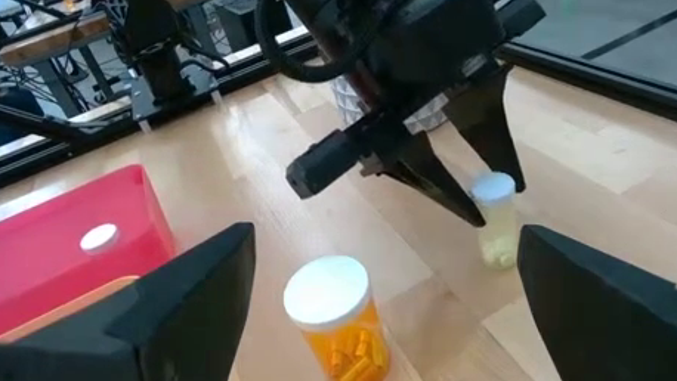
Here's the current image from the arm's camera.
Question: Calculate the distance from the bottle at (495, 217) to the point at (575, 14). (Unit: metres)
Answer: 3.355

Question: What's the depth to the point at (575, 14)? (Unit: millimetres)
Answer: 3060

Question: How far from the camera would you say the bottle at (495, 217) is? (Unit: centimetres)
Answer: 29.2

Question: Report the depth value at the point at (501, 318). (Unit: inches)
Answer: 11.1

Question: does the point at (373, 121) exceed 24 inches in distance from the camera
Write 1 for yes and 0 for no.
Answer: 0

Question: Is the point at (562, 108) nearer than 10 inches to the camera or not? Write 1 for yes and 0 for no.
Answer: 0

